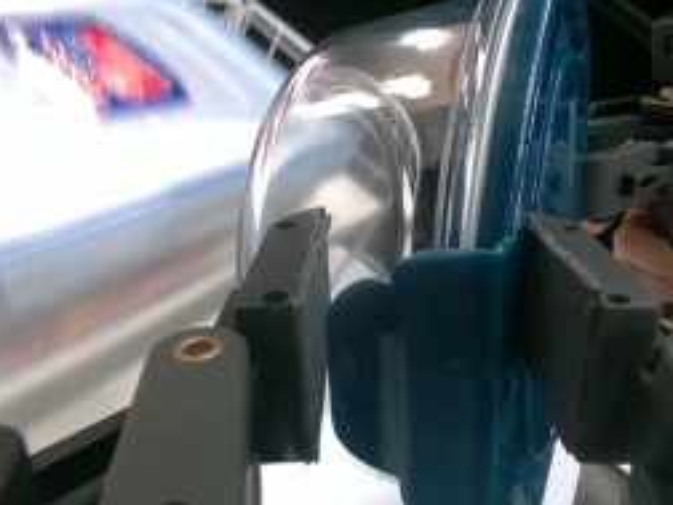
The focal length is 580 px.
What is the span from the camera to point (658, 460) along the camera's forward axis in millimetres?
68

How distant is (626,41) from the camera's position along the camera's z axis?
3.369 feet

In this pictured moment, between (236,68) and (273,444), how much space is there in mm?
218

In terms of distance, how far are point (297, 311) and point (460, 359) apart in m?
0.034

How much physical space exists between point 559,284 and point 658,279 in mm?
230

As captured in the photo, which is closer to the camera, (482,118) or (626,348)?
(626,348)

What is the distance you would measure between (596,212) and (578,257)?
0.129 meters

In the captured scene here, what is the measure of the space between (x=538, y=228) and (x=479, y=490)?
0.162 feet

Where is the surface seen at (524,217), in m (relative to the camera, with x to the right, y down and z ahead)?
(0.034, -0.006, 0.103)

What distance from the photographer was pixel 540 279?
95mm

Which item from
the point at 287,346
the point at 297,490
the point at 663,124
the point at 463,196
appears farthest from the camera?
the point at 297,490

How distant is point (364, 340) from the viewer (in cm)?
10.9

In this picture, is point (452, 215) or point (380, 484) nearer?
point (452, 215)

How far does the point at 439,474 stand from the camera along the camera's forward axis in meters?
0.105

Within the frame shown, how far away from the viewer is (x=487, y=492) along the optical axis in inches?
4.08

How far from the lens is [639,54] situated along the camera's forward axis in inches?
40.32

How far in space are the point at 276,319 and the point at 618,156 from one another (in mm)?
164

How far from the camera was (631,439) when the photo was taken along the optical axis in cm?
7.7

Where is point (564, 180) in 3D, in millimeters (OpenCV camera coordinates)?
(70, -22, 173)

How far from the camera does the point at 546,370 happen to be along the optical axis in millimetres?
92

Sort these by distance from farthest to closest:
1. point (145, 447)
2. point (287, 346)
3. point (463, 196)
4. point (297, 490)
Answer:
point (297, 490)
point (463, 196)
point (287, 346)
point (145, 447)

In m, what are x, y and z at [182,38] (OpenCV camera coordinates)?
(-0.067, -0.094, 0.264)

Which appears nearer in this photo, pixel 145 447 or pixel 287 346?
pixel 145 447
